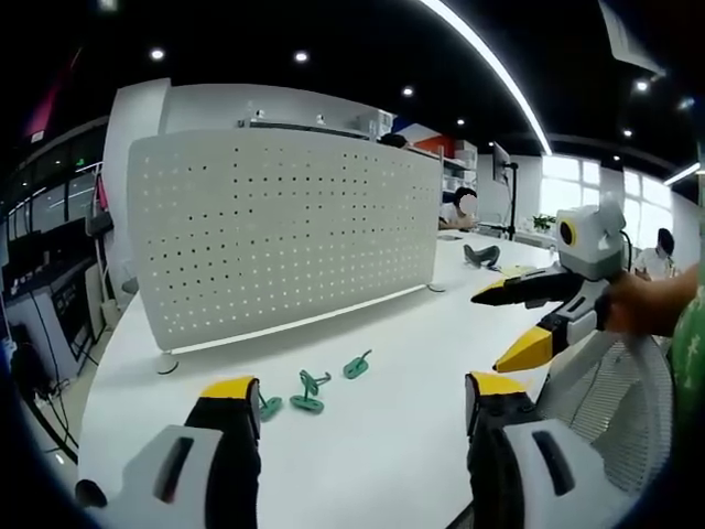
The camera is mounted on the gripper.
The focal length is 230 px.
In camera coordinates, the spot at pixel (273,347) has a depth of 0.375 m.
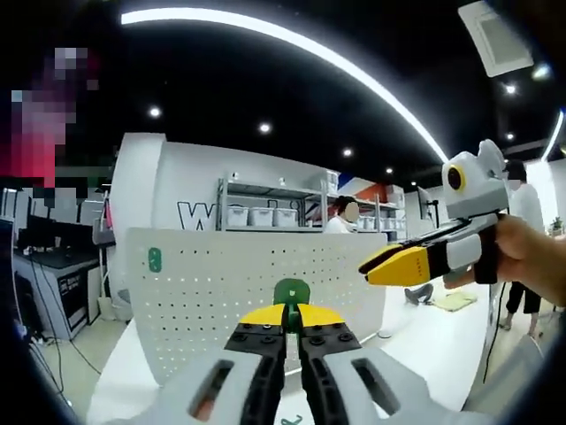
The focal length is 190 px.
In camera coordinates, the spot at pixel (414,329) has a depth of 0.478 m.
